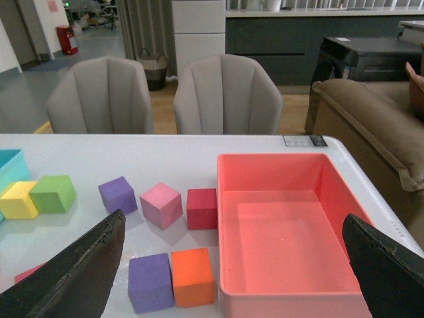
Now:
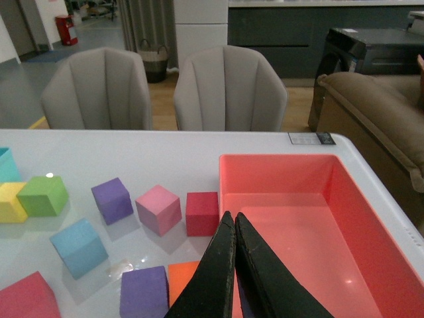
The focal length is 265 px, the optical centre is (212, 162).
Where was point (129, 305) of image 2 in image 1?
[136, 286]
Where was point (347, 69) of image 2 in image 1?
[340, 76]
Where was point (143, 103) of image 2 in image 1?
[144, 109]
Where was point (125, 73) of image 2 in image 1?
[127, 80]
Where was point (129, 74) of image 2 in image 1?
[131, 81]
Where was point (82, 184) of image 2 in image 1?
[89, 183]
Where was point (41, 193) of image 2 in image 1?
[52, 190]
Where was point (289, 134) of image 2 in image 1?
[284, 137]
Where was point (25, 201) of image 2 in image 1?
[36, 198]
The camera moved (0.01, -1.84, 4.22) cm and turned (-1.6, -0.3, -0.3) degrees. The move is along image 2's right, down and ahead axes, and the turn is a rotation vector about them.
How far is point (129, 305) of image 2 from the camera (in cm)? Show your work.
Match in image 1: (136, 286)
Lens distortion: small
Without the rotation = (136, 286) rotated by (1.6, 0.3, 0.3) degrees = (138, 277)
Parallax in y = 277 - 305 = -28 px
Pixels from centre = 277 - 162 = 115 px
Depth = (focal length * move down - pixels from centre * move ahead) / parallax = (265 * (-1.84) - 115 * 4.22) / (-28) = (-487.6 - 485.3) / (-28) = -972.9 / (-28) = 34.7 cm
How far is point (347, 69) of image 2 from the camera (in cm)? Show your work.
Match in image 1: (340, 76)
Lens distortion: small
Without the rotation = (340, 76) rotated by (1.6, 0.3, 0.3) degrees = (343, 68)
Parallax in x = 343 - 347 = -4 px, too small to triangulate
Depth by eye ≈ 177.0 cm
